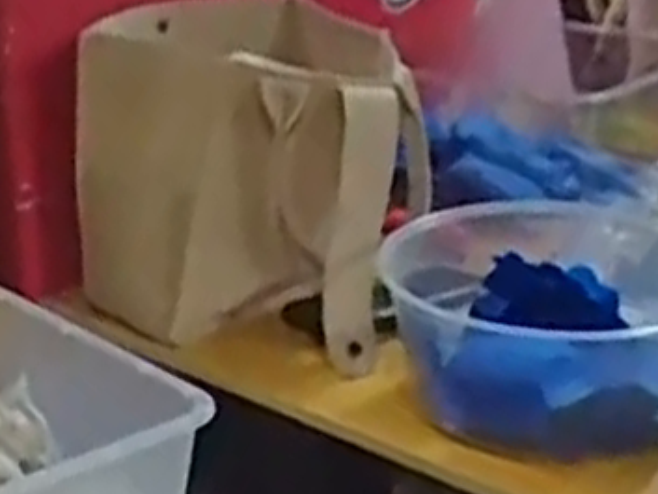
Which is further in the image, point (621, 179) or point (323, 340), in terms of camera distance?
point (621, 179)

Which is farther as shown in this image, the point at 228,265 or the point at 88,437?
the point at 228,265

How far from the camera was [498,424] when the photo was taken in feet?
2.814

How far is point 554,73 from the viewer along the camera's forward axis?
1.691 metres

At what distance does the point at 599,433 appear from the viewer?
831 millimetres

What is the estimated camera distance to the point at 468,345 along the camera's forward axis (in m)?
0.803

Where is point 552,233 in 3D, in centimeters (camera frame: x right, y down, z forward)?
(18.0, -0.9, 105.6)

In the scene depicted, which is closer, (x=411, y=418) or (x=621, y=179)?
(x=411, y=418)

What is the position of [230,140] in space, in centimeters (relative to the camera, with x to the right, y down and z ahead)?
(-7.2, -7.6, 92.8)

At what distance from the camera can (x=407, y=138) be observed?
0.954m

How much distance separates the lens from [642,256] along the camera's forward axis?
40.76 inches

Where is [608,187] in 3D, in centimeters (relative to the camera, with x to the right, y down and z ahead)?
(26.1, -5.4, 122.9)

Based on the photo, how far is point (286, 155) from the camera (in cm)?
92.7

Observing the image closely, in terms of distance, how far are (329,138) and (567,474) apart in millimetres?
291

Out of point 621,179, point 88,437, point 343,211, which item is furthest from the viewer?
point 621,179

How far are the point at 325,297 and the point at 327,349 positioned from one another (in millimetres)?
39

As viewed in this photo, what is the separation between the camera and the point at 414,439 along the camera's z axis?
2.685 feet

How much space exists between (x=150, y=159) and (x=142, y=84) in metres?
0.058

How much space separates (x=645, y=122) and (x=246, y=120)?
2.875 feet

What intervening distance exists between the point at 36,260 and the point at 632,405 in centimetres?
53.4

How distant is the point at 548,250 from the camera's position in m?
1.081

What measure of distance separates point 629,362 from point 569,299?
12.2 cm

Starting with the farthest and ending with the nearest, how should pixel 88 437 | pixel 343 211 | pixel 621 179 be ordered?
pixel 621 179 > pixel 343 211 > pixel 88 437
